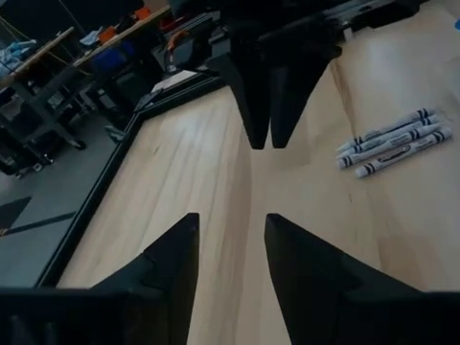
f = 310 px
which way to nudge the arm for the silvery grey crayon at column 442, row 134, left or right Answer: right
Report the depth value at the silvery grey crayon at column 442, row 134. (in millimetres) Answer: 262
